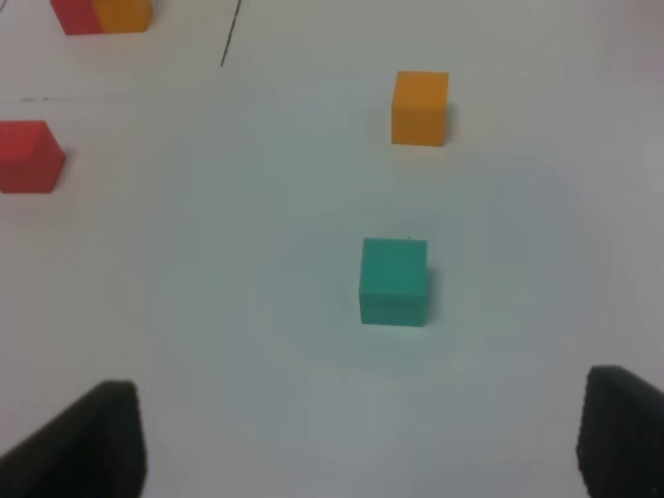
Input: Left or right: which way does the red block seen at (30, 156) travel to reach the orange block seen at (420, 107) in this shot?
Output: Right
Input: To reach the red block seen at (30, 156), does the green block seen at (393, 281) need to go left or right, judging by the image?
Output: Left
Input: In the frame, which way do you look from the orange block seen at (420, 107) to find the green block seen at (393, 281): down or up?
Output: Down
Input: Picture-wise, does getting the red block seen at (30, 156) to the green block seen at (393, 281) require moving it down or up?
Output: Down
